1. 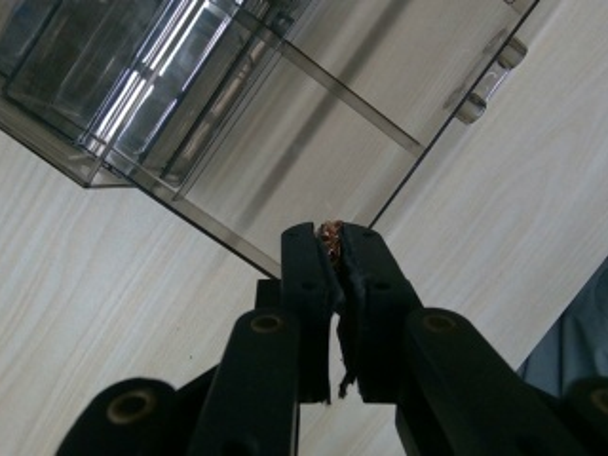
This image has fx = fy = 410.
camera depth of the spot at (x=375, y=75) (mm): 235
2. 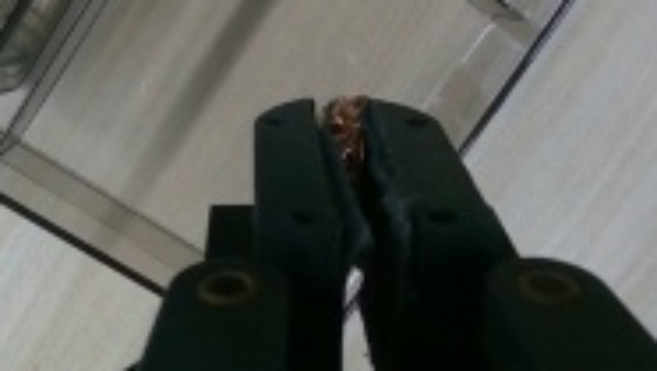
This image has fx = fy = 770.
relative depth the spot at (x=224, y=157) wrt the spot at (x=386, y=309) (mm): 133
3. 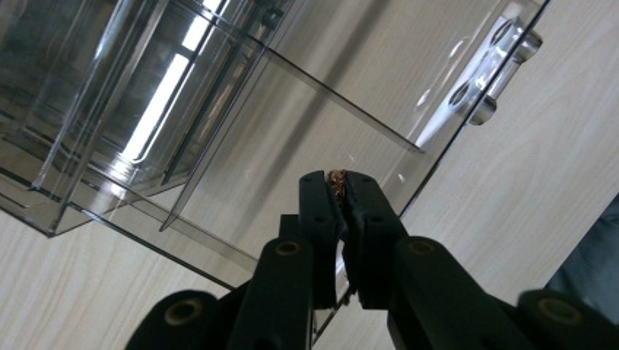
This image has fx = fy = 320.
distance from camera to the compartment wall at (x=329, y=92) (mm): 187
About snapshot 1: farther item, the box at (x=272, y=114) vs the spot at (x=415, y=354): box at (x=272, y=114)
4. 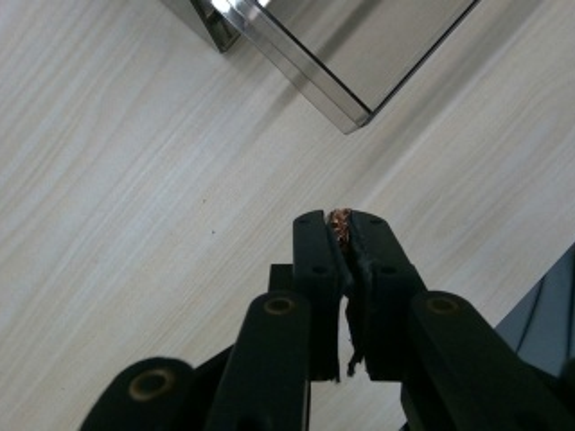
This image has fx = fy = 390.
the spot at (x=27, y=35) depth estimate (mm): 232
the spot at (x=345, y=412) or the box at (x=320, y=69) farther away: spot at (x=345, y=412)
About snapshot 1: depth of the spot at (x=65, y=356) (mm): 250
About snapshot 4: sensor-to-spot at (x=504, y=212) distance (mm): 228
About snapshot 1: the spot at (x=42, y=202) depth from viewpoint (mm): 241
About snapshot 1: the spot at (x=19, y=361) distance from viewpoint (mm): 250
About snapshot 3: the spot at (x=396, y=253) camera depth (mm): 71
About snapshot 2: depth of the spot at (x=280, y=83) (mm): 216
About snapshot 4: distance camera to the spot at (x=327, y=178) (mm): 231
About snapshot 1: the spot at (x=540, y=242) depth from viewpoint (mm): 247
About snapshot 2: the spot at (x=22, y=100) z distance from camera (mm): 213
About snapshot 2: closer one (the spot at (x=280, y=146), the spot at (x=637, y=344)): spot at (x=637, y=344)
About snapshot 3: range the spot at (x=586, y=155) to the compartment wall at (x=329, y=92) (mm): 162
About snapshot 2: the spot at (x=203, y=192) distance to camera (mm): 222
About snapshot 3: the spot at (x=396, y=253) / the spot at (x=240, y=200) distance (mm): 142
